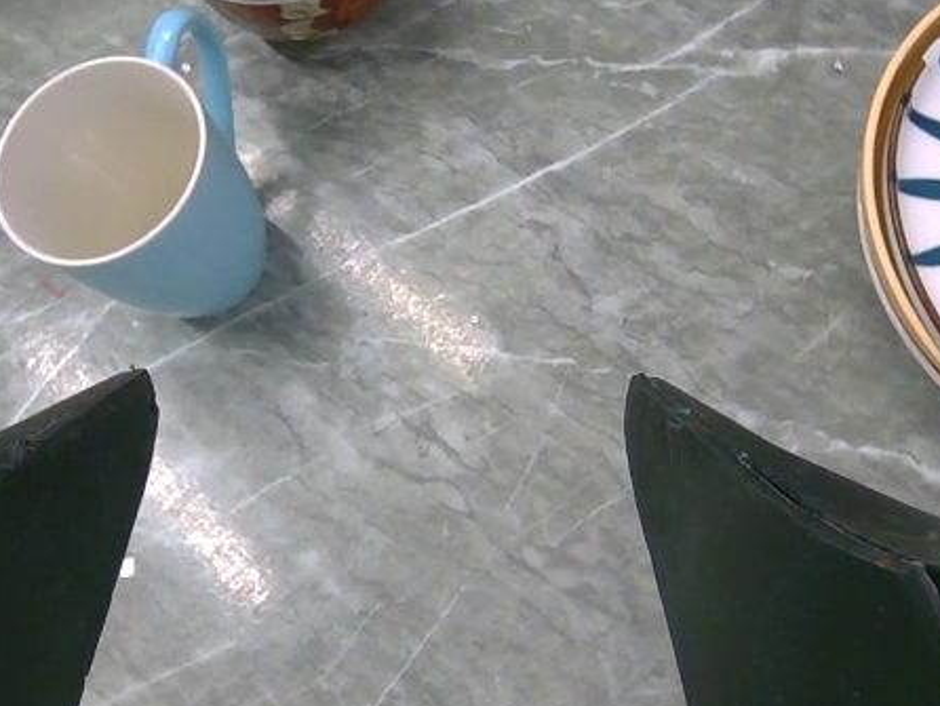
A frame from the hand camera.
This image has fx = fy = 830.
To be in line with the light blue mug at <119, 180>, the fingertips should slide 120 mm to the left.
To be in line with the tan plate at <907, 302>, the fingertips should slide 172 mm to the right.
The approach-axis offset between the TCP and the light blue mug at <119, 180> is 176 mm.
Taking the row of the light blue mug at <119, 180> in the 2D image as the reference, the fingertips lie below it.
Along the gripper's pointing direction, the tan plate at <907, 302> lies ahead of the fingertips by 97 mm.
